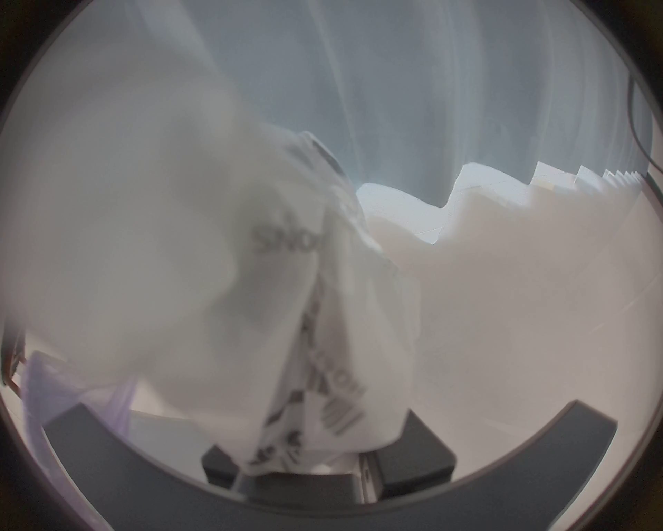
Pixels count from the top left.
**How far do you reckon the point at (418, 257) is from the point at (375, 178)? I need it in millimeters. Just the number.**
143

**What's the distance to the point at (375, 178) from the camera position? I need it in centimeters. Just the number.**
27.0

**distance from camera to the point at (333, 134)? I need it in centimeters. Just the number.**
20.8

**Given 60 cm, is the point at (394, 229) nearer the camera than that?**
Yes.

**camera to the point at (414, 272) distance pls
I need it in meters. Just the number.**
0.225

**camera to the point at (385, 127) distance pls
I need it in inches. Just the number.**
7.2

